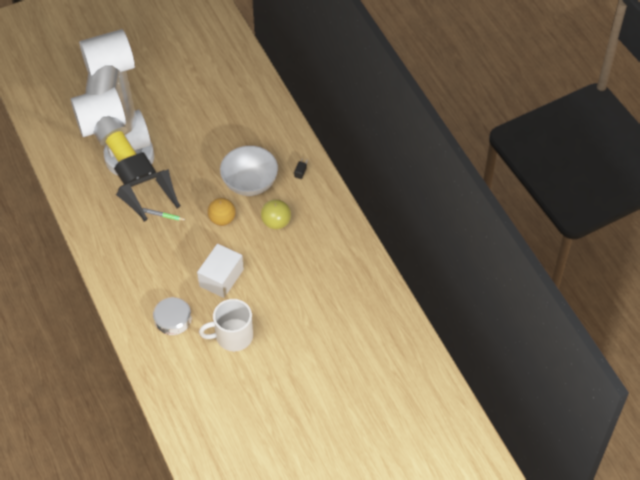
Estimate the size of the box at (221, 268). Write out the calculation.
Real span ≈ 10.6 cm
Edge pixels: (208, 289), (233, 251)
Span in pixels = sqrt((233 - 208)^2 + (289 - 251)^2) = 45 px
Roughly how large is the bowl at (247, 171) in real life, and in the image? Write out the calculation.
Real span ≈ 13.7 cm
Edge pixels: (220, 171), (276, 171)
Span in pixels = 276 - 220 = 56 px
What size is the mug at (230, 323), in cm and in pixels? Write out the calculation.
Real span ≈ 10.7 cm
Edge pixels: (220, 345), (242, 302)
Span in pixels = sqrt((242 - 220)^2 + (345 - 302)^2) = 48 px
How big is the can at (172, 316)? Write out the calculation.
Real span ≈ 8.8 cm
Edge pixels: (172, 297), (172, 334)
Span in pixels = 334 - 297 = 37 px
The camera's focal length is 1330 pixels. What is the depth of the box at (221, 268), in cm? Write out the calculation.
Distance from the camera = focal length * real span / span in pixels = 1330 * 10.6 / 45 = 313.3 cm
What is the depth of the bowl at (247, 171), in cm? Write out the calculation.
Distance from the camera = focal length * real span / span in pixels = 1330 * 13.7 / 56 = 325.4 cm
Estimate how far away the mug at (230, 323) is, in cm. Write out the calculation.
Distance from the camera = focal length * real span / span in pixels = 1330 * 10.7 / 48 = 296.5 cm
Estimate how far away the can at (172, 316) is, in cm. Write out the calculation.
Distance from the camera = focal length * real span / span in pixels = 1330 * 8.8 / 37 = 316.3 cm
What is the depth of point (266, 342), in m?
3.023
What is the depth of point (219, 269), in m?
3.058
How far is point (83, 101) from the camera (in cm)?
298.9
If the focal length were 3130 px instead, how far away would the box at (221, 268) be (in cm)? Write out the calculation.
Distance from the camera = focal length * real span / span in pixels = 3130 * 10.6 / 45 = 737.3 cm
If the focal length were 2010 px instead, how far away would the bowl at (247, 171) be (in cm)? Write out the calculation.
Distance from the camera = focal length * real span / span in pixels = 2010 * 13.7 / 56 = 491.7 cm
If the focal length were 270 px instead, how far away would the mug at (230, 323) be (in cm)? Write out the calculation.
Distance from the camera = focal length * real span / span in pixels = 270 * 10.7 / 48 = 60.2 cm
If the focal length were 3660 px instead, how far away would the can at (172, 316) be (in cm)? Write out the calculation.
Distance from the camera = focal length * real span / span in pixels = 3660 * 8.8 / 37 = 870.5 cm
